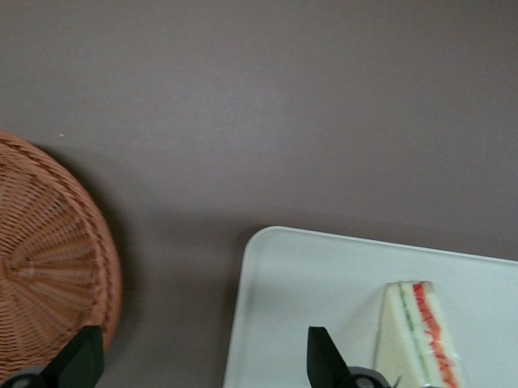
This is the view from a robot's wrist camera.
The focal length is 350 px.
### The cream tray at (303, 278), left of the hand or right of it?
Right, I think.

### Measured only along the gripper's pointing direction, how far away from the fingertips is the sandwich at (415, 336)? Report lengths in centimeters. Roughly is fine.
17 centimeters or so.

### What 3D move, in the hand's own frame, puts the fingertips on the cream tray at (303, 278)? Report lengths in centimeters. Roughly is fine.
Using the gripper's own axes, the move from the fingertips to the cream tray at (303, 278) is 9 centimeters right, 5 centimeters down and 21 centimeters forward.

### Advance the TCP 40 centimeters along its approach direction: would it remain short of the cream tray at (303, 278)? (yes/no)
no

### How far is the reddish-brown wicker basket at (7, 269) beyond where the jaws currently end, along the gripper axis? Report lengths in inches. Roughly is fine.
Something like 8 inches.

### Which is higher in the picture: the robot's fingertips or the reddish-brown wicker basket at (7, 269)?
In the picture, the reddish-brown wicker basket at (7, 269) appears higher than the robot's fingertips.

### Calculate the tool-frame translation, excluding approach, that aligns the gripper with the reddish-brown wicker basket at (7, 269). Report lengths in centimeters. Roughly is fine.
The alignment correction needed for the reddish-brown wicker basket at (7, 269) in gripper coordinates is 23 centimeters left and 4 centimeters down.

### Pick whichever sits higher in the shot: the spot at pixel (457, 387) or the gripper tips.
The gripper tips are higher in the shot.

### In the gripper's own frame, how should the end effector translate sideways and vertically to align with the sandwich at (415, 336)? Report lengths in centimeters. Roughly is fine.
Aligning the claw with the sandwich at (415, 336) in the end effector's frame takes 19 centimeters right and 9 centimeters down.

